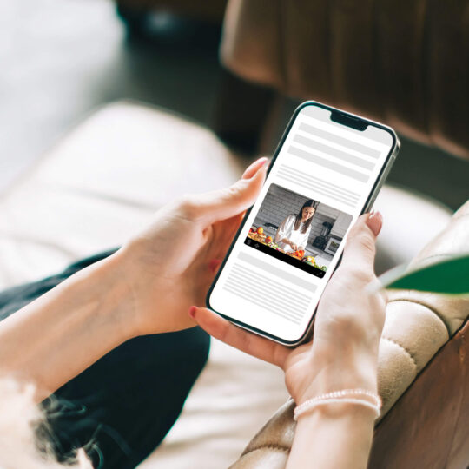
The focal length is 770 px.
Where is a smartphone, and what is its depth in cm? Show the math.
Position in the image: (302, 221)
Edges: (247, 327), (356, 115)
Size in pixels = √((356 − 247)² + (327 − 115)²) = 238 px
True size ≈ 15.5 cm
Distance = focal length × true size ÷ size in pixels = 770 × 15.5 ÷ 238 = 50.1 cm
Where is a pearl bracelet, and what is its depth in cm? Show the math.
Position in the image: (340, 399)
Edges: (295, 407), (380, 398)
Size in pixels = √((380 − 295)² + (407 − 398)²) = 85 px
True size ≈ 4.8 cm
Distance = focal length × true size ÷ size in pixels = 770 × 4.8 ÷ 85 = 43.5 cm
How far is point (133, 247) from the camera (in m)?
0.523
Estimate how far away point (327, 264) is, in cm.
49.5
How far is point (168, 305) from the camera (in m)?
0.540
